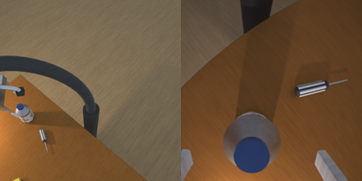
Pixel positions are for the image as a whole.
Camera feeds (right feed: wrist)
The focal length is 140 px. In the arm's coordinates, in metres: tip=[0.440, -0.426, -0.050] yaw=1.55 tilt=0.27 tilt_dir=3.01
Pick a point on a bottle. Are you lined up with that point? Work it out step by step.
Bottle: pixel (252, 147)
Going straight down, the gripper lands at: (253, 157)
Gap right in the image ≈ -0.001 m
Gap up in the image ≈ 0.008 m
Image right, in the arm's axes = (cos(yaw), sin(yaw)) = (cos(1.55), sin(1.55)) = (0.021, 1.000)
Image up, in the arm's axes = (-sin(yaw), cos(yaw)) = (-1.000, 0.021)
Move = gap right · image right + gap up · image up = -0.001 · (0.021, 1.000) + 0.008 · (-1.000, 0.021) = (-0.008, -0.001) m
Target = tip + move = (0.440, -0.426) + (-0.008, -0.001) = (0.432, -0.427) m
Length of the move = √((-0.008)² + (-0.001)²) = 0.008 m
Lined up (within 0.02 m)? 0.008 < 0.02, so yes
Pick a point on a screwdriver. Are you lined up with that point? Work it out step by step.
Screwdriver: pixel (313, 87)
Going straight down, the gripper lands at: (253, 157)
Gap right in the image ≈ 0.107 m
Gap up in the image ≈ 0.074 m
Image right, in the arm's axes = (cos(yaw), sin(yaw)) = (cos(1.55), sin(1.55)) = (0.021, 1.000)
Image up, in the arm's axes = (-sin(yaw), cos(yaw)) = (-1.000, 0.021)
Move = gap right · image right + gap up · image up = 0.107 · (0.021, 1.000) + 0.074 · (-1.000, 0.021) = (-0.072, 0.109) m
Target = tip + move = (0.440, -0.426) + (-0.072, 0.109) = (0.368, -0.317) m
Length of the move = √((-0.072)² + 0.109²) = 0.131 m
Lined up (within 0.02 m)? 0.131 ≥ 0.02, so no
